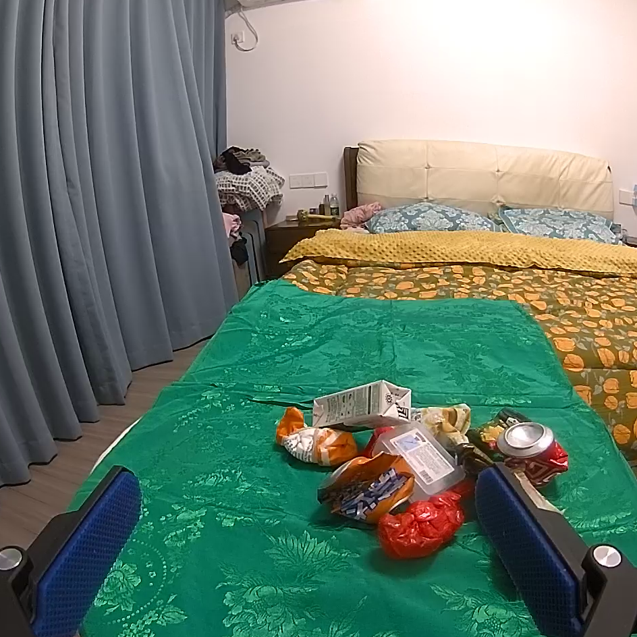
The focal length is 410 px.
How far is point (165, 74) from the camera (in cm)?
157.3
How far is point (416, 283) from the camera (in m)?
1.10
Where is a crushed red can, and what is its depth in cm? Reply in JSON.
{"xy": [532, 450], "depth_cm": 38.6}
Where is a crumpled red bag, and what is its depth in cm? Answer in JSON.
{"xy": [421, 525], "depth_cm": 33.2}
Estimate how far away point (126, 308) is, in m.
1.67
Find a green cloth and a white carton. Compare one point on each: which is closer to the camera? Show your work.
Green cloth: pixel (283, 588), depth ≈ 31.5 cm
White carton: pixel (364, 404), depth ≈ 43.6 cm
Comparison: 31.5 < 43.6
Closer to the camera: green cloth
